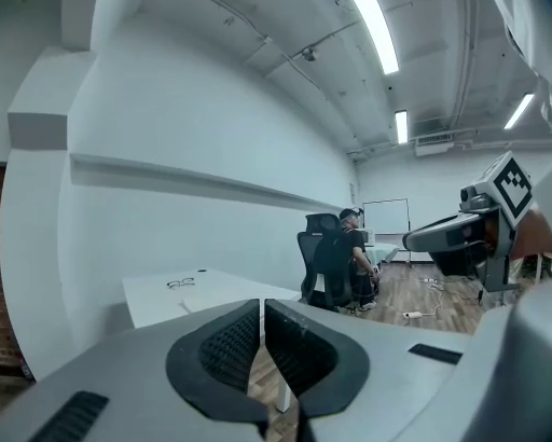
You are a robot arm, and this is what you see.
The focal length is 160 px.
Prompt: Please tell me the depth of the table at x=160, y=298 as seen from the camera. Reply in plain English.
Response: The camera depth at the table at x=160, y=298 is 0.54 metres.

